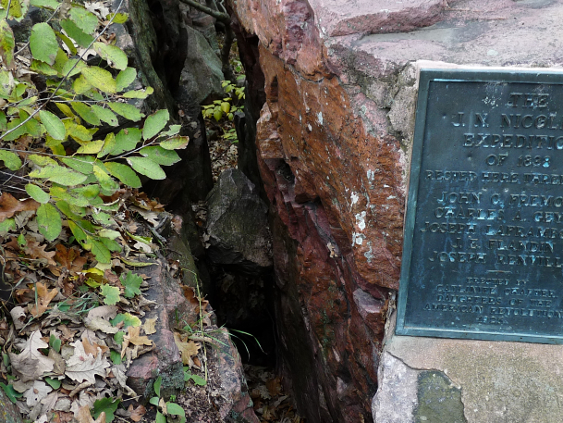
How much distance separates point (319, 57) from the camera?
3.11 meters

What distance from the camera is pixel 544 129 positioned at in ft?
8.36

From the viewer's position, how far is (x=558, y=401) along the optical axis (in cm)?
274

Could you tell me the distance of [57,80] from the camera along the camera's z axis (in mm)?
3210

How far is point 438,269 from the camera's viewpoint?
2.91 meters

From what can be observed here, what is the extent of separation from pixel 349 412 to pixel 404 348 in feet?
4.97

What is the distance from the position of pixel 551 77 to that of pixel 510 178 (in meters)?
0.45

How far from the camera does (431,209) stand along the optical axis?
9.09ft

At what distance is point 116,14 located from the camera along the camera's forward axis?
3.10 metres

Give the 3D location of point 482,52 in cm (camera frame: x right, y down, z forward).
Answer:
(90, -71, 275)

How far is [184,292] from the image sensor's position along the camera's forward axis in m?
3.87

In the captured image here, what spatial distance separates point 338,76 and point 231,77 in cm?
724

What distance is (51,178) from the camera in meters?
2.39

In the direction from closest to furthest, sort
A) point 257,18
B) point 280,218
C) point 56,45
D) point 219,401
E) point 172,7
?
point 56,45 < point 219,401 < point 257,18 < point 280,218 < point 172,7

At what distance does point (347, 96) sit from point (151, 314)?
149cm

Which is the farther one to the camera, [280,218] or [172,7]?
[172,7]

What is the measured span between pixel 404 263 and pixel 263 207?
139 inches

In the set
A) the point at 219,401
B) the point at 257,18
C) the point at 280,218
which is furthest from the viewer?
the point at 280,218

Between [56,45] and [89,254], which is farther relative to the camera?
[89,254]

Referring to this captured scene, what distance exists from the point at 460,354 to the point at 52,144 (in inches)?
85.1

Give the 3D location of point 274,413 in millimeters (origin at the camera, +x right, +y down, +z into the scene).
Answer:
(-73, 2007, 5954)

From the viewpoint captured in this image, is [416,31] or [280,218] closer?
[416,31]

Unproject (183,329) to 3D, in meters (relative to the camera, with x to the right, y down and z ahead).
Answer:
(-0.55, 0.66, 3.36)
